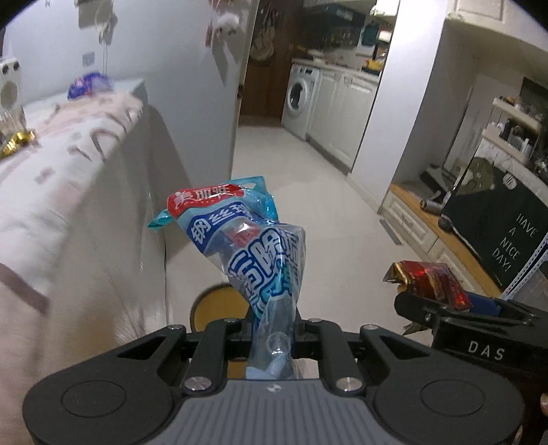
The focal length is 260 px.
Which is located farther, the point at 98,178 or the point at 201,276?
the point at 201,276

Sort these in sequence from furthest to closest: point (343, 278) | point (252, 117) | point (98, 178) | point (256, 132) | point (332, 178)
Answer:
point (252, 117), point (256, 132), point (332, 178), point (343, 278), point (98, 178)

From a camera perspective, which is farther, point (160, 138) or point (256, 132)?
point (256, 132)

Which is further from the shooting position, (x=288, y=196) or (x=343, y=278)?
(x=288, y=196)

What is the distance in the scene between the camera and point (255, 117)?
3.022m

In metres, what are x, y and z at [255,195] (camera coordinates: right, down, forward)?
(-0.011, -0.036, 0.166)

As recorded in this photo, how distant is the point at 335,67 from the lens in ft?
5.928

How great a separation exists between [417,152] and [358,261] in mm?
871

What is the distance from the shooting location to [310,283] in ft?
3.740

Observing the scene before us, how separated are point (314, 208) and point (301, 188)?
247 mm

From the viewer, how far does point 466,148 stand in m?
1.346

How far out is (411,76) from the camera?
1.151 meters

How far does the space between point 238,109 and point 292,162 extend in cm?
110.7

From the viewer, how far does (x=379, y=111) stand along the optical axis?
1.501 meters

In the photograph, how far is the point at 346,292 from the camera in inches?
44.74

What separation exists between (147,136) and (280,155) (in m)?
1.543

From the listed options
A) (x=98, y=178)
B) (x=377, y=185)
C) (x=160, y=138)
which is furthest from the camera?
(x=377, y=185)

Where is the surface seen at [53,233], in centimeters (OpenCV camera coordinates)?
(-15.0, -1.1, 12.6)

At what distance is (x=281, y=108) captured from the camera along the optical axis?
3014 mm

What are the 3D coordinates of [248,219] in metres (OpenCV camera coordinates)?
(-0.014, -0.017, 0.139)

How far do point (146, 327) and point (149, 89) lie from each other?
2.999 feet

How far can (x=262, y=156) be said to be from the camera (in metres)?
2.079

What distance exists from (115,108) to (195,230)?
1.299 ft
